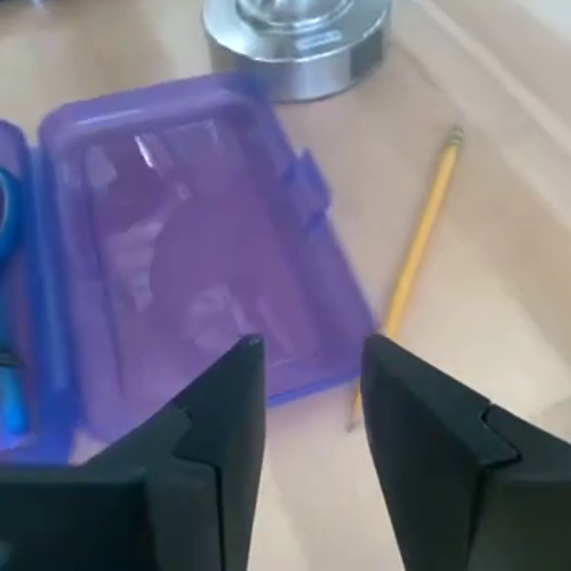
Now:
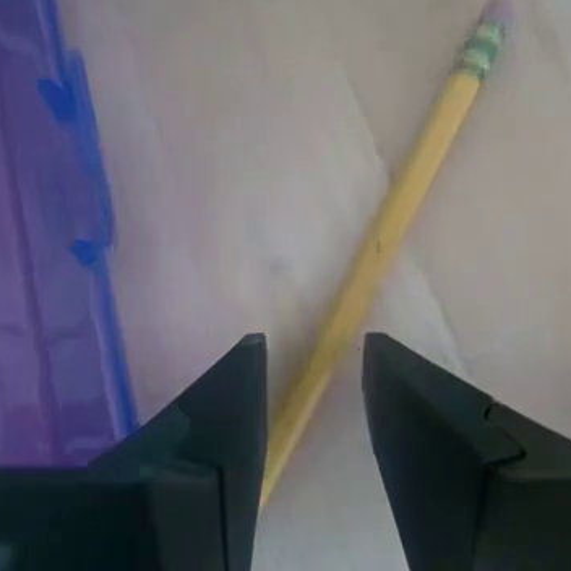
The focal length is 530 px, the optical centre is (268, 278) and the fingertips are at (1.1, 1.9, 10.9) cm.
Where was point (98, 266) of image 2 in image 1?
[324, 223]
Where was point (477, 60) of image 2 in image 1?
[456, 141]
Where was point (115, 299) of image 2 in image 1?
[343, 235]
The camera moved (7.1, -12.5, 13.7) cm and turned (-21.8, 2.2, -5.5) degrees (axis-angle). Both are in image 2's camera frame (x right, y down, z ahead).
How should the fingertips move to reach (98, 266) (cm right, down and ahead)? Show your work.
Same point in image 1: (324, 223)
Lens distortion: small
Without the rotation = (324, 223) rotated by (21.8, -2.2, 5.5) degrees = (325, 6)
Parallax in y = 6 - 266 = -260 px
Pixels from centre = 6 - 278 = -272 px
Depth = (focal length × move down - pixels from centre × move ahead) / parallax = (530 × (-12.5) - (-272) × 13.7) / (-260) = (-6625 - (-3726.4)) / (-260) = -2898.6 / (-260) = 11.1 cm
Right of the camera = (x - centre x) × depth / focal length = (98 - 268) × 11.1 / 530 = -3.6 cm
Down from the camera = (y - centre y) × depth / focal length = (266 - 278) × 11.1 / 530 = -0.3 cm
Offset = (right, down, depth) - fingertips = (-3.6, -0.3, 11.1) - (1.1, 1.9, 10.9) = (-4.7, -2.2, 0.2) cm
If I closed now, would that point be between the fingertips? no
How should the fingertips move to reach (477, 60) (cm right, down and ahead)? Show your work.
Same point in image 1: (456, 141)
Lens distortion: small
Without the rotation = (456, 141) rotated by (21.8, -2.2, 5.5) degrees = (492, -83)
Parallax in y = -83 - 60 = -143 px
Pixels from centre = -83 - 278 = -361 px
Depth = (focal length × move down - pixels from centre × move ahead) / parallax = (530 × (-12.5) - (-361) × 13.7) / (-143) = (-6625 - (-4945.7)) / (-143) = -1679.3 / (-143) = 11.7 cm
Right of the camera = (x - centre x) × depth / focal length = (477 - 268) × 11.7 / 530 = 4.6 cm
Down from the camera = (y - centre y) × depth / focal length = (60 - 278) × 11.7 / 530 = -4.8 cm
Offset = (right, down, depth) - fingertips = (4.6, -4.8, 11.7) - (1.1, 1.9, 10.9) = (3.5, -6.7, 0.8) cm
If I closed now, would that point be between the fingertips? no
